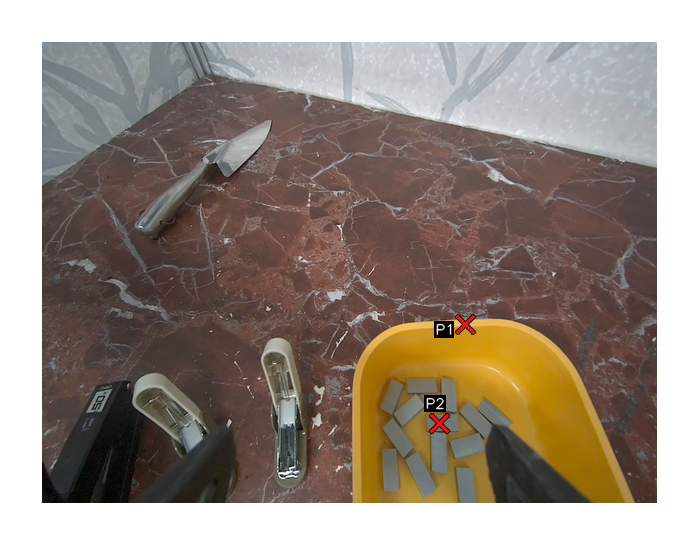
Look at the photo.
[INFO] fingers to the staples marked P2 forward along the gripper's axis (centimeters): 10
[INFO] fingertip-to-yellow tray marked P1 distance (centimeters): 16
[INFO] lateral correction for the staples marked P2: right
